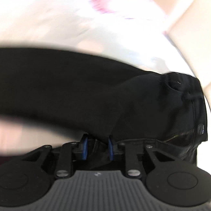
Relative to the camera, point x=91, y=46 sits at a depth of 0.29 metres.
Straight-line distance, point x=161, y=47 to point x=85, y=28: 0.35 metres.
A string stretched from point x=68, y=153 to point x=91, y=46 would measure 0.29 metres.
